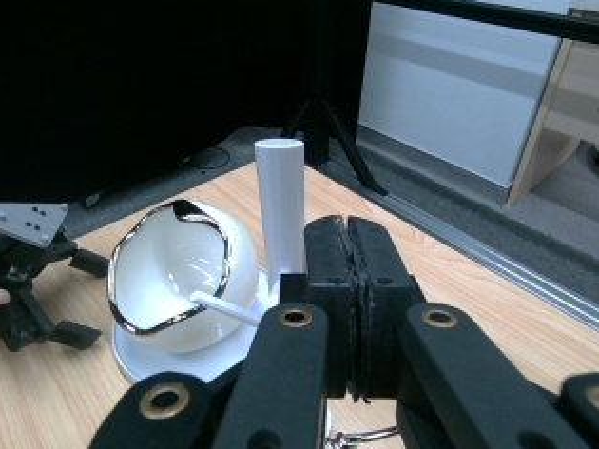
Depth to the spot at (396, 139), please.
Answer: 1.83 meters
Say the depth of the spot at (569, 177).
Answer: 1.69 meters
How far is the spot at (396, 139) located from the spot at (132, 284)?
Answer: 1.62 meters
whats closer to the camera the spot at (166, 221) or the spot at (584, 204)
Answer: the spot at (166, 221)
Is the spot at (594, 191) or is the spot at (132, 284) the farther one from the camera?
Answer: the spot at (594, 191)
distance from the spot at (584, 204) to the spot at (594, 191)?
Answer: 0.12 meters
